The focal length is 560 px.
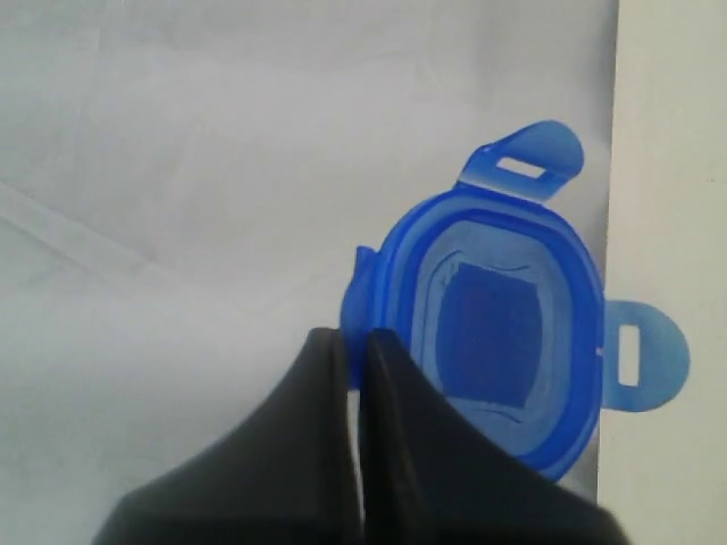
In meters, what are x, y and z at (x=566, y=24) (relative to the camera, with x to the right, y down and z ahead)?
(0.178, -0.194, 0.491)

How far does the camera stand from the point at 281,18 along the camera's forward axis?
1.492 ft

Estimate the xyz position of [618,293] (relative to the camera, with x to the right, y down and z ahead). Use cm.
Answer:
(22.0, 4.0, 48.3)

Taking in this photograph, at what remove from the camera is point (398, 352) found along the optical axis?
0.102 m

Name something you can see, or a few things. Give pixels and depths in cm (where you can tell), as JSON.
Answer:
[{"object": "blue lid", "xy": [511, 353]}, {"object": "white backdrop", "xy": [172, 136], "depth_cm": 45.0}]

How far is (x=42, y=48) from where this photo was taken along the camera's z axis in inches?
17.23

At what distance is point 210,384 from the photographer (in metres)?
0.448

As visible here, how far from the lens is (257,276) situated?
1.496ft

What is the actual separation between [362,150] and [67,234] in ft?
0.795

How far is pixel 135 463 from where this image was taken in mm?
440

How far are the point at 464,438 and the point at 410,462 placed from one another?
0.034ft

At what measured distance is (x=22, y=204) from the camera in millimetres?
436

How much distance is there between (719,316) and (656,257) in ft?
0.240

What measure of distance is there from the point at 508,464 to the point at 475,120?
44.1 cm

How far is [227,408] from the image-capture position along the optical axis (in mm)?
449
